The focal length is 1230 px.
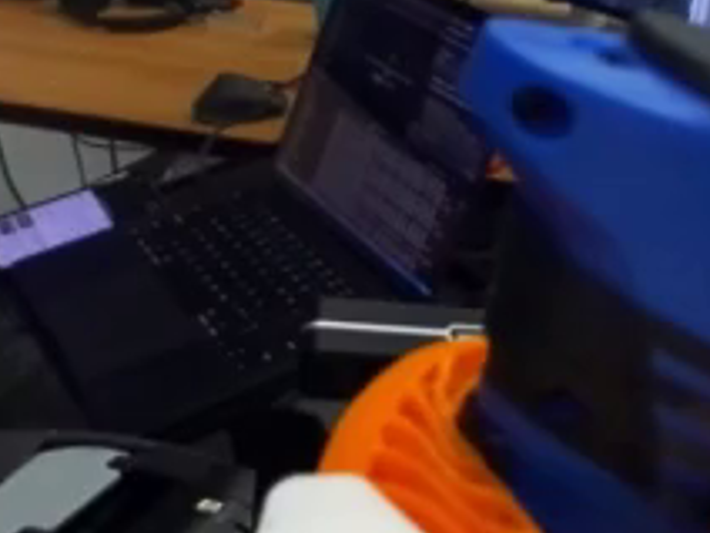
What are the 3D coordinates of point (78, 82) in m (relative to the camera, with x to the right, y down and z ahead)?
(-0.369, -0.254, 1.813)

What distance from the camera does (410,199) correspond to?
3.108 ft

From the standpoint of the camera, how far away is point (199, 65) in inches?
73.97

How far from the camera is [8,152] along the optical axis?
3.113m

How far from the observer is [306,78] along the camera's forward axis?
113.8 centimetres

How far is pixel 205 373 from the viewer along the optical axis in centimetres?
90.8

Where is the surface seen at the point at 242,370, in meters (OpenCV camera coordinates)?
(-0.076, 0.074, 0.900)

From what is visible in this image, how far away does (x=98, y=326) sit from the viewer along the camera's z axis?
3.248 feet

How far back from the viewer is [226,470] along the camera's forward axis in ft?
1.355

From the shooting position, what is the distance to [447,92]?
927mm

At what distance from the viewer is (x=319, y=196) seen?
108.2 centimetres
